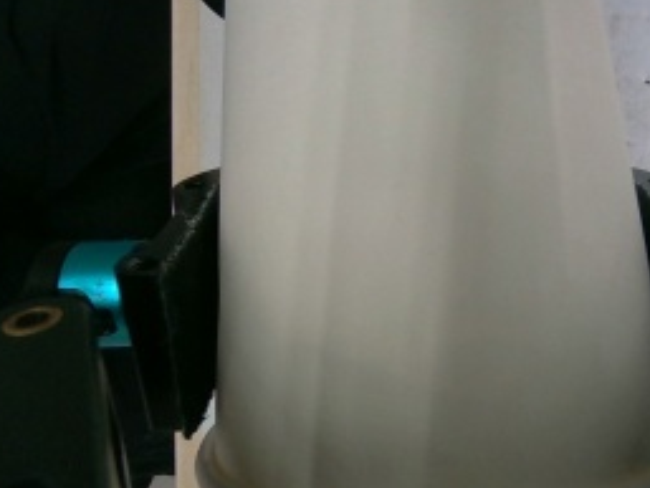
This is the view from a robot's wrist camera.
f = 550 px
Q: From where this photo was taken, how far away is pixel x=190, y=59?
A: Looks like 9.1 inches.
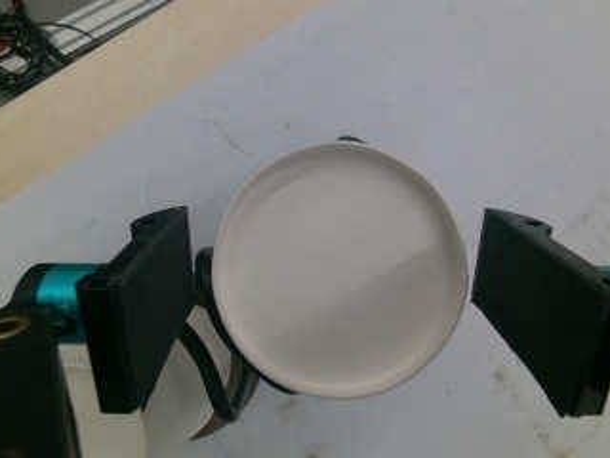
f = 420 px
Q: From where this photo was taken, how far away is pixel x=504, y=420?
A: Looks like 11.3 inches.
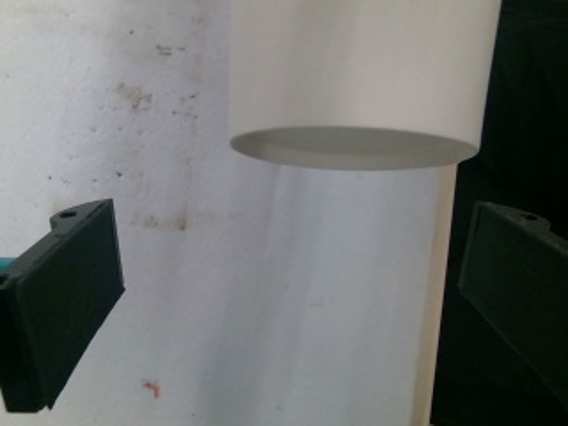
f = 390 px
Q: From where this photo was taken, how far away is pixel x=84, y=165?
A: Looks like 8.1 inches.
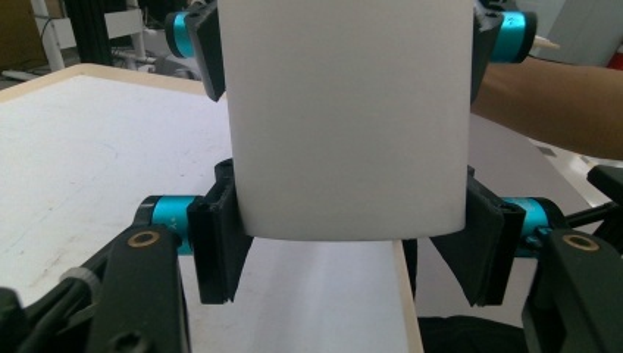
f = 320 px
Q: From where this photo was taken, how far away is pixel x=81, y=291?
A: Looks like 2.5 inches.
